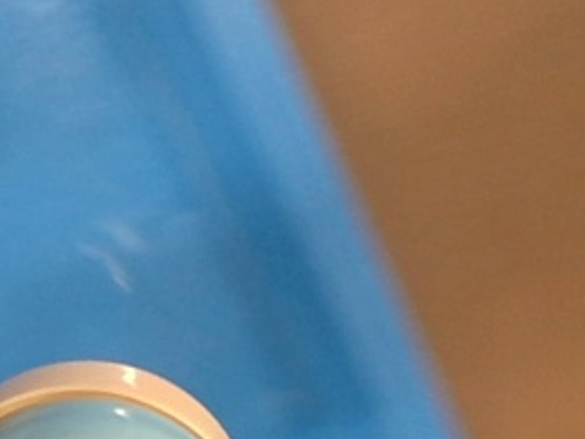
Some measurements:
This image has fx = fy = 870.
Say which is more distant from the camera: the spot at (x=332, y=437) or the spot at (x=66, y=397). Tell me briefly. Looks like the spot at (x=332, y=437).
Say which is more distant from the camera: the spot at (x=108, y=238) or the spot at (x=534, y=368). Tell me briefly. Looks like the spot at (x=534, y=368).
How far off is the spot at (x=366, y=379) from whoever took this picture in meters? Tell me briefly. 0.219 m from the camera.
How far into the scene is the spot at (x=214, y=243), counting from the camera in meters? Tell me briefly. 0.229 m or so.
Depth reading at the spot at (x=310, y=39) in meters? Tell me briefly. The spot at (x=310, y=39) sits about 0.231 m away.
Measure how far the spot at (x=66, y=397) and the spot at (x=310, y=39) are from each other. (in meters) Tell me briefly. Straight line: 0.125 m.
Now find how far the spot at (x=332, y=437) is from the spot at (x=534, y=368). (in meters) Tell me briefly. approx 0.067 m
